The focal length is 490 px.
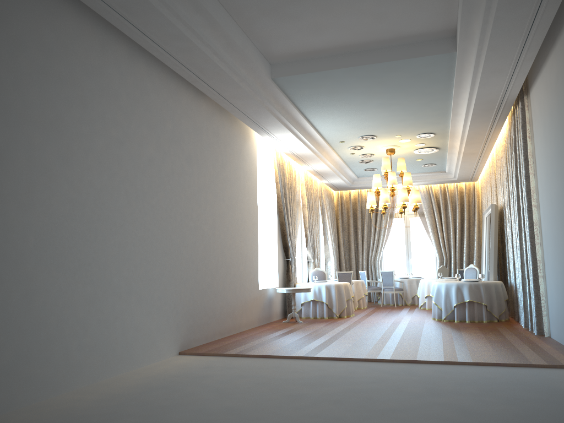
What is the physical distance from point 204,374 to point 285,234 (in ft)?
21.7

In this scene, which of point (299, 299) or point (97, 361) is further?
point (299, 299)

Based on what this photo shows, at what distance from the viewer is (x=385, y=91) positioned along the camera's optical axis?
8.76 m

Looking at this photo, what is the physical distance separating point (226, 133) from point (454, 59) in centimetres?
420

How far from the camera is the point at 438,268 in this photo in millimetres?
16641

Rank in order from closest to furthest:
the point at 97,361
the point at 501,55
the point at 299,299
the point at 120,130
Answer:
the point at 97,361
the point at 120,130
the point at 501,55
the point at 299,299

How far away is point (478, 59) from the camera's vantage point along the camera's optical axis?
276 inches

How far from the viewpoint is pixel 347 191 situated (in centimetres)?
1812

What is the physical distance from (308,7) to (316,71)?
1.56 meters

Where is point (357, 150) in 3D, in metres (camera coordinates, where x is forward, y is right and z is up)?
(13.10, 2.03, 1.63)

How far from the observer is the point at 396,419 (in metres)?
3.89

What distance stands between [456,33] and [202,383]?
592cm

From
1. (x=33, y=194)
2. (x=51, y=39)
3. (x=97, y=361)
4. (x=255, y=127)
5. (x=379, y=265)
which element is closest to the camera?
(x=33, y=194)

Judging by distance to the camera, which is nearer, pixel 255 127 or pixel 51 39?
pixel 51 39

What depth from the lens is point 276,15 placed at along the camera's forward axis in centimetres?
655

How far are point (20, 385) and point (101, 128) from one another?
2.89 m

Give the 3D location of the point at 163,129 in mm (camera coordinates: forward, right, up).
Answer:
(7113, -1720, 1191)

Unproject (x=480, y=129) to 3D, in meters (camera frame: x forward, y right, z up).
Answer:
(10.41, 4.23, 1.74)

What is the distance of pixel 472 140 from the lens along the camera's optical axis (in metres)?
11.3

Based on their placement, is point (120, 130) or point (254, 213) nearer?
point (120, 130)

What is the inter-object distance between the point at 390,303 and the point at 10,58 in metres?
13.3

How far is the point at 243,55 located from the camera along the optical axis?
7096 mm

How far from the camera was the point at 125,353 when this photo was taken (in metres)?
5.96
